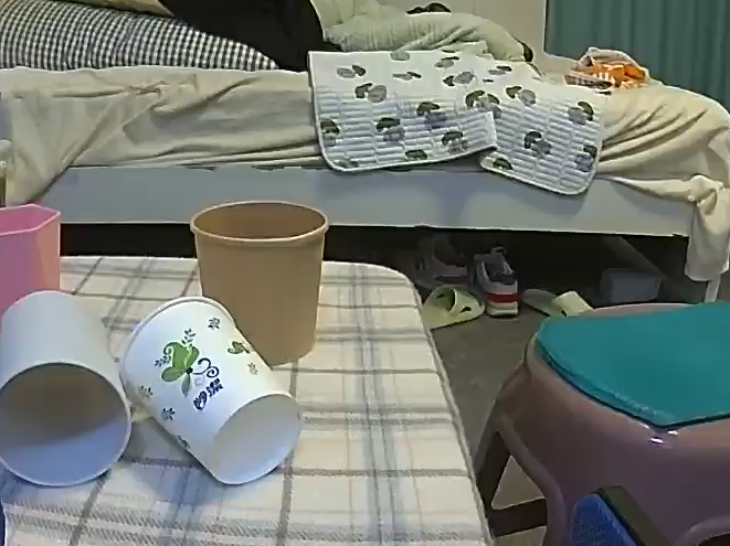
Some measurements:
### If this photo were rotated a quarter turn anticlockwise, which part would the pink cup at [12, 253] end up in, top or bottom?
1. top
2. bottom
2

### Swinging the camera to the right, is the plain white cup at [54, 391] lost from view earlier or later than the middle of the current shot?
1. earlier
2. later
1

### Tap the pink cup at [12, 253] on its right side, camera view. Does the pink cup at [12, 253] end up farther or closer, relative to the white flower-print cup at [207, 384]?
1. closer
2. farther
2

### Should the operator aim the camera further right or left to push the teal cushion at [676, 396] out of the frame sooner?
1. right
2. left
2

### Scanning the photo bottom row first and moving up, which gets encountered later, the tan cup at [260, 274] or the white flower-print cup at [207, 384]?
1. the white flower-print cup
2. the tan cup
2

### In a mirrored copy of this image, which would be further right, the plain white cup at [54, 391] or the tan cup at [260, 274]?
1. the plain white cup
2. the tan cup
1

